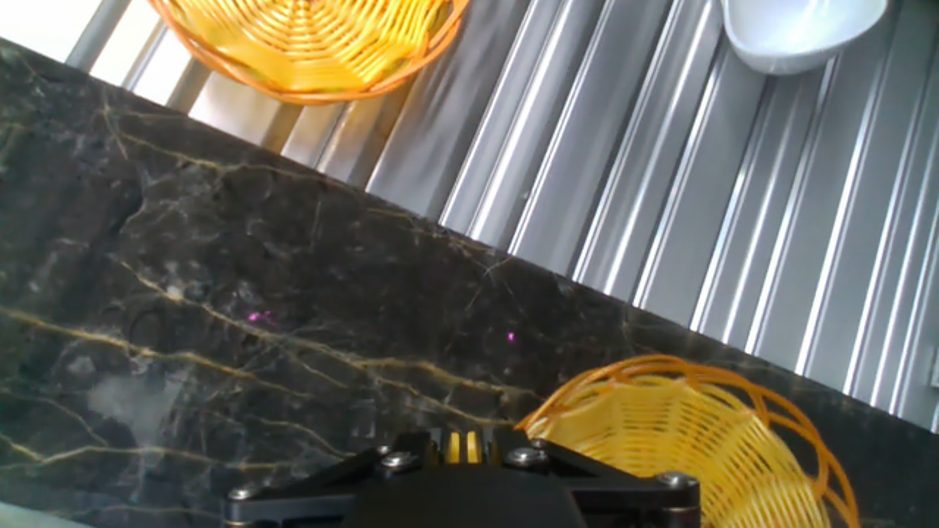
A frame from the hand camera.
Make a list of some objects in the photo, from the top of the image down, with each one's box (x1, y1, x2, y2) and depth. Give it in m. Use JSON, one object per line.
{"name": "yellow wicker basket", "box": [150, 0, 468, 104], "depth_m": 0.286}
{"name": "yellow wicker basket", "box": [518, 355, 860, 528], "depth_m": 0.325}

